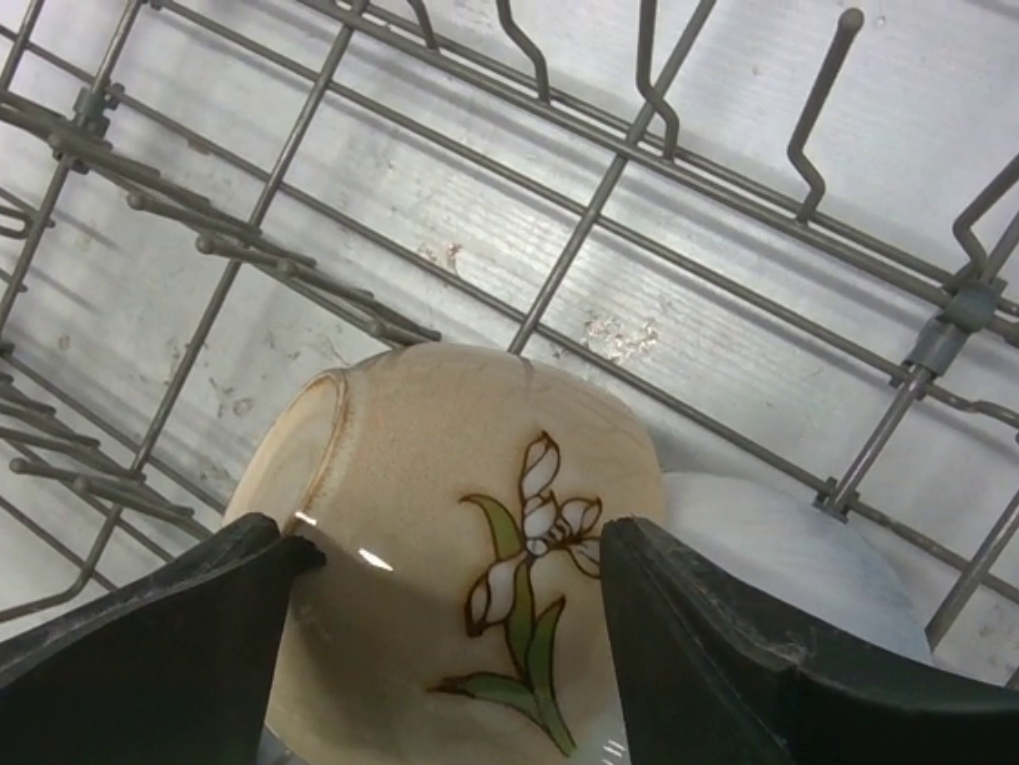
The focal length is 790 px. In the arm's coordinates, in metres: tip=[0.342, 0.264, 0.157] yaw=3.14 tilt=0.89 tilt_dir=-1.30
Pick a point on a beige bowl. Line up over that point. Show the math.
Beige bowl: at (456, 582)
Going straight down, the gripper lands at: (441, 531)
Error right in the image ≈ 0.004 m
Error up in the image ≈ -0.009 m
Image right, in the arm's axes = (cos(yaw), sin(yaw)) = (cos(3.14), sin(3.14)) = (-1.000, 0.002)
Image up, in the arm's axes = (-sin(yaw), cos(yaw)) = (-0.002, -1.000)
Move = error right × image right + error up × image up = 0.004 × (-1.000, 0.002) + (-0.009) × (-0.002, -1.000) = (-0.004, 0.009) m
Goal = tip + move = (0.342, 0.264) + (-0.004, 0.009) = (0.338, 0.273) m
Length of the move = √((-0.004)² + 0.009²) = 0.010 m
Lined up before moving (within 0.02 m)? 0.010 < 0.02, so yes
